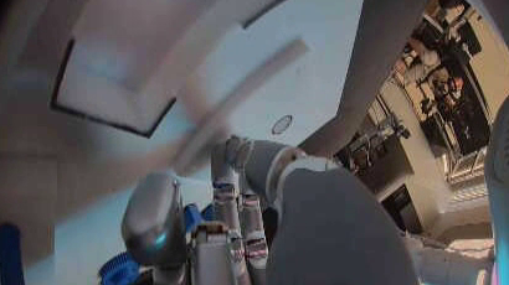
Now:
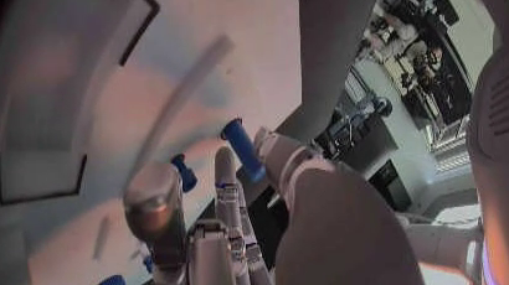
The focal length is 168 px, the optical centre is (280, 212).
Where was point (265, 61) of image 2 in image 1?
[323, 69]
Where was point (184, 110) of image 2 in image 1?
[256, 94]
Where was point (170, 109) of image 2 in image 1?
[247, 89]
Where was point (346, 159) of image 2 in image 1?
[364, 178]
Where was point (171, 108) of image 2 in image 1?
[248, 88]
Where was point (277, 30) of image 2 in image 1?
[338, 45]
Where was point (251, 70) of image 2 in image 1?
[311, 74]
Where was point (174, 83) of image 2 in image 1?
[258, 66]
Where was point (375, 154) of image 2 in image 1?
[391, 176]
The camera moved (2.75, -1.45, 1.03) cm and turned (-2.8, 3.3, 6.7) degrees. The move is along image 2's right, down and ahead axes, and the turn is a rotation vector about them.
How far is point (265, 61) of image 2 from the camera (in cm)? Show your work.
In image 1: (323, 69)
Lens distortion: too large to triangulate
Depth ≈ 10.1 cm
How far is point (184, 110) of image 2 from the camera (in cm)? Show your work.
In image 1: (256, 94)
Lens distortion: too large to triangulate
Depth ≈ 8.0 cm
